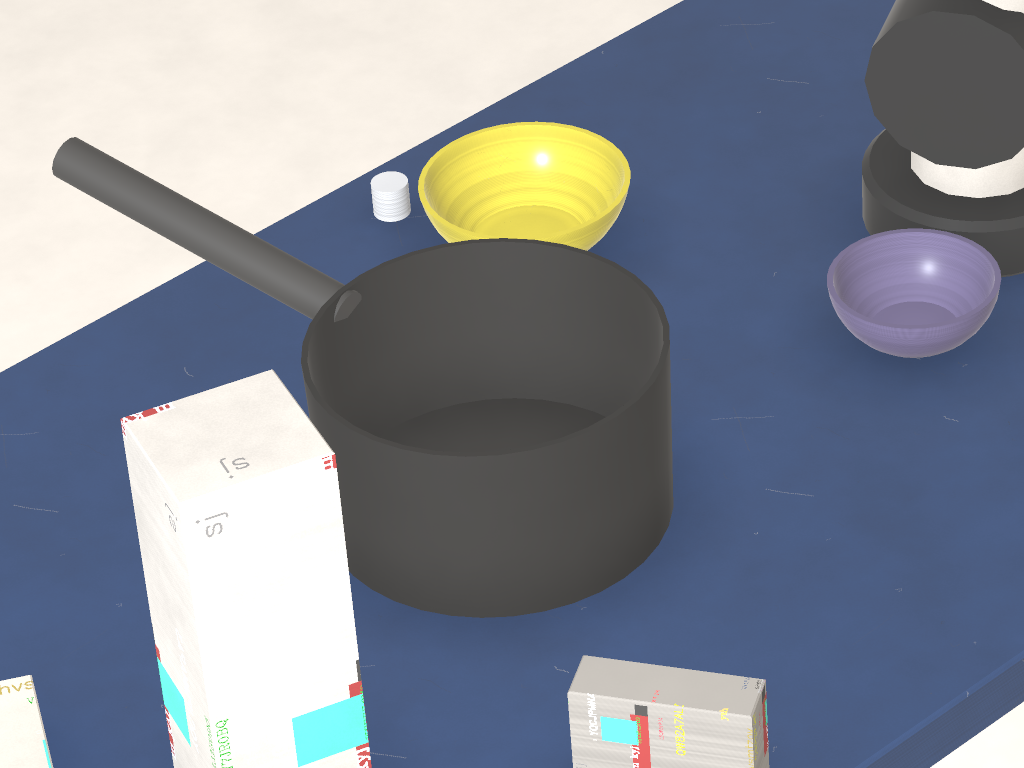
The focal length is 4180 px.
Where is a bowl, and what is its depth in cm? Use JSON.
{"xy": [526, 185], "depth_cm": 217.0}
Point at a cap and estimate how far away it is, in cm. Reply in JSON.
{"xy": [390, 196], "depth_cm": 216.1}
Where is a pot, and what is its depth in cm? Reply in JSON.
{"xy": [466, 388], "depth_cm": 202.9}
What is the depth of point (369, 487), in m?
1.886
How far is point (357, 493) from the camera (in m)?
1.895
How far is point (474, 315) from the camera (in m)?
2.006
